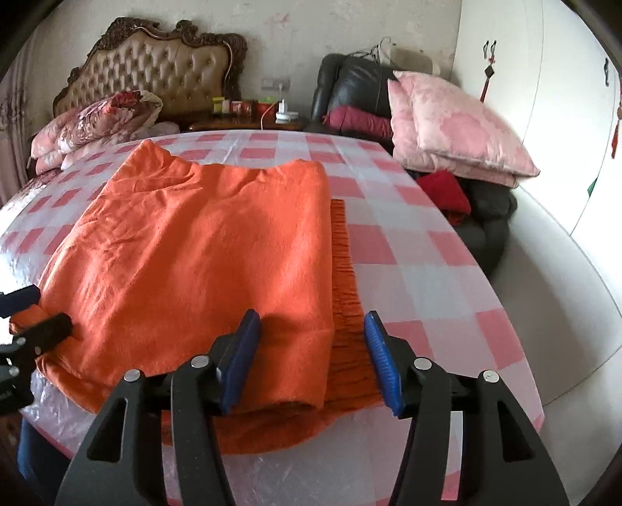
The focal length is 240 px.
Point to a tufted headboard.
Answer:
[156,74]

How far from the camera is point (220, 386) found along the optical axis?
6.5 centimetres

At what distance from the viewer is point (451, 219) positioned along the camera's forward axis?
67.9 cm

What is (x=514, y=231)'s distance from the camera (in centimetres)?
69.9

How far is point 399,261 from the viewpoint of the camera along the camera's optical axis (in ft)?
0.661

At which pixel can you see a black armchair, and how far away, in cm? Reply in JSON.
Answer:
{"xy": [350, 86], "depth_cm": 91.6}

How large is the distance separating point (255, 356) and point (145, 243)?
0.393 ft

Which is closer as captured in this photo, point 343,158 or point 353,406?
point 353,406

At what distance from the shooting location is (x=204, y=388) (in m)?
0.063

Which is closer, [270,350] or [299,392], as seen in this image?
[299,392]

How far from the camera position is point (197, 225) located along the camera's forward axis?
0.163m

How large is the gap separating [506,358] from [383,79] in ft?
3.828

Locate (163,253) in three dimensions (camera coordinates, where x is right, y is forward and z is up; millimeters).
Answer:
(-100, 138, 4)

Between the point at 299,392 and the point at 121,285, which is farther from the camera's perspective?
the point at 121,285

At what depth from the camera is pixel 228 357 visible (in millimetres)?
76

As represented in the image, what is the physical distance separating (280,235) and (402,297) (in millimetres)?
100

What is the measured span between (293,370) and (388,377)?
0.036m

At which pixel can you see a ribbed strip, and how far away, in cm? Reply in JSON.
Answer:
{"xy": [344, 273], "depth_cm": 15.0}

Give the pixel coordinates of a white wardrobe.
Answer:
(564,117)

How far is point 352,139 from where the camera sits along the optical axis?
1.610ft

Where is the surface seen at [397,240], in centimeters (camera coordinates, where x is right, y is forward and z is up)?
(8.2, 22.4, 1.8)

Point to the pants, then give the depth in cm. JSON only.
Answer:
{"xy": [202, 253], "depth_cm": 14.3}
